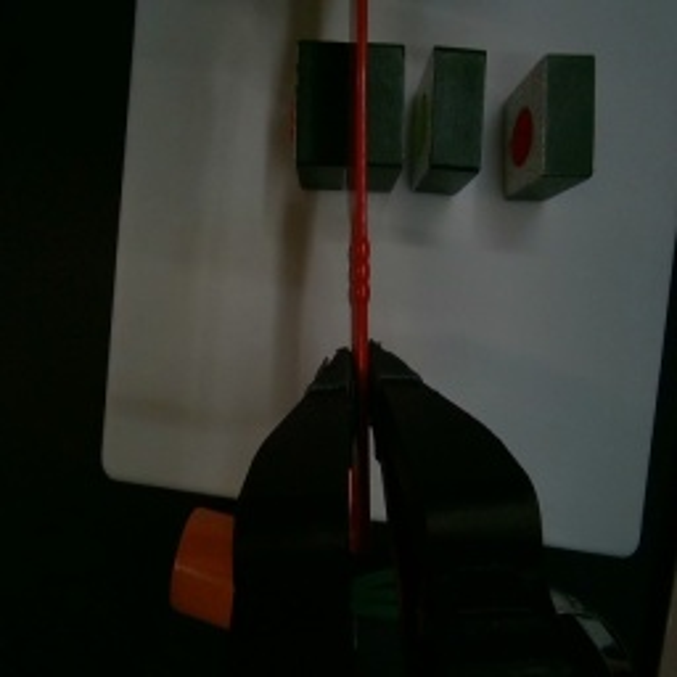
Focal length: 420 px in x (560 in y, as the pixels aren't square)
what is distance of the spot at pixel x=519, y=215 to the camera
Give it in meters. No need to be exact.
Approx. 0.20 m.
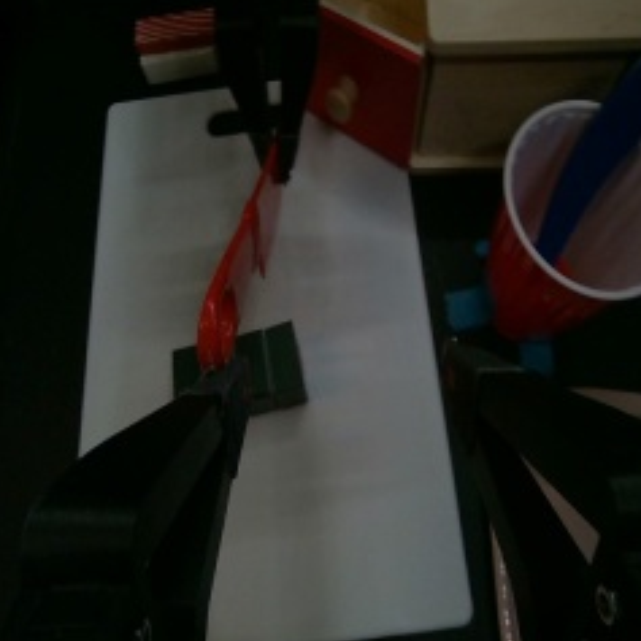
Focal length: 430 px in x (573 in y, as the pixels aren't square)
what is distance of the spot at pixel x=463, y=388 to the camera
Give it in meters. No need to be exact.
Approx. 0.13 m.
